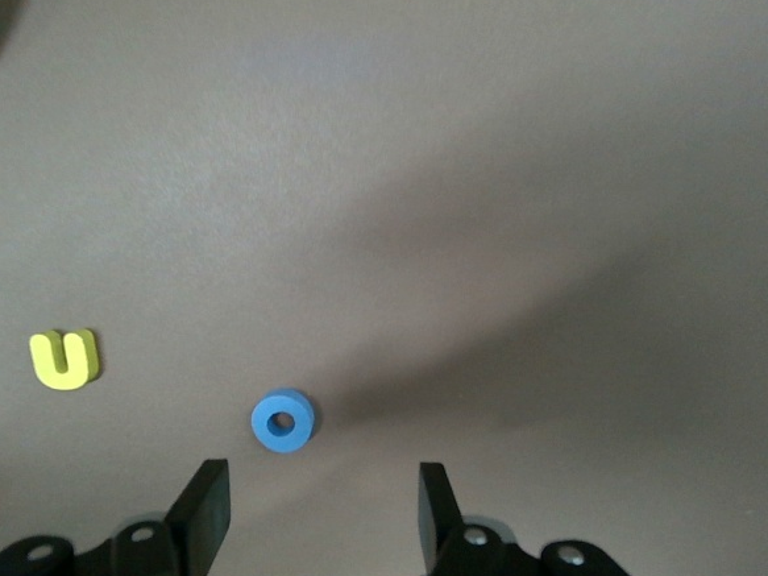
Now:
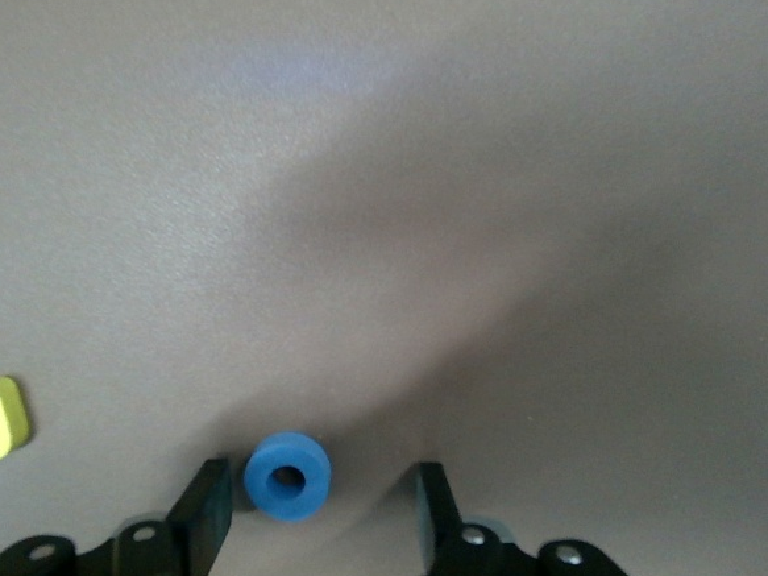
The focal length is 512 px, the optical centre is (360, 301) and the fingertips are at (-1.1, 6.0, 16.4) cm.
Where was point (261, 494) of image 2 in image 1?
[262, 431]
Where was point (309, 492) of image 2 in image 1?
[297, 431]
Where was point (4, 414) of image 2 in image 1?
[85, 356]
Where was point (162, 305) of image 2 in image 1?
[205, 288]
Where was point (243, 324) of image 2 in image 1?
[261, 308]
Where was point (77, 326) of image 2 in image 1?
[141, 298]
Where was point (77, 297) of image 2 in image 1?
[143, 277]
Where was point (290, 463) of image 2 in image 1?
[285, 410]
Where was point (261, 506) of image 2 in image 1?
[262, 439]
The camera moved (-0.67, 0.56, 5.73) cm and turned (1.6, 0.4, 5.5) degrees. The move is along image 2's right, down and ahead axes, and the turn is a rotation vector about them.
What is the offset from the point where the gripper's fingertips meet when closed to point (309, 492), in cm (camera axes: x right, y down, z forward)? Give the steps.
Same point in image 1: (297, 431)
Lens distortion: small
Without the rotation = (297, 431) rotated by (-1.6, -0.4, -5.5) degrees = (306, 452)
Disparity in y = 452 − 492 = -40 px
Pixels from centre = 452 − 301 = 151 px
Depth = (focal length × move down − pixels from centre × move ahead) / disparity = (512 × 0.56 − 151 × 5.73) / (-40) = (286.72 − 865.23) / (-40) = -578.51 / (-40) = 14.5 cm
Right of the camera = (x − centre x) × depth / focal length = (309 − 360) × 14.5 / 512 = -1.4 cm
Down from the camera = (y − centre y) × depth / focal length = (492 − 301) × 14.5 / 512 = 5.4 cm
From the fingertips = (right, down, depth) − fingertips = (-1.4, 5.4, 14.5) − (-1.1, 6.0, 16.4) = (-0.3, -0.6, -1.9) cm
If I closed now, would that point be between the fingertips? yes
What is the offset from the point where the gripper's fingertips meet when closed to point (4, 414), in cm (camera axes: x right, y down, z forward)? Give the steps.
Same point in image 1: (85, 356)
Lens distortion: small
Without the rotation = (85, 356) rotated by (-1.6, -0.4, -5.5) degrees = (87, 397)
Disparity in x = 87 − 4 = 83 px
Pixels from centre = 87 − 360 = -273 px
Depth = (focal length × move right − pixels from centre × move ahead) / disparity = (512 × (-0.67) − (-273) × 5.73) / 83 = (-343.04 − (-1564.29)) / 83 = 1221.25 / 83 = 14.7 cm
Right of the camera ≈ -10.4 cm
Down from the camera ≈ 3.3 cm
From the fingertips = (right, down, depth) − fingertips = (-10.4, 3.3, 14.7) − (-1.1, 6.0, 16.4) = (-9.3, -2.7, -1.7) cm
If I closed now, would that point be between the fingertips? no
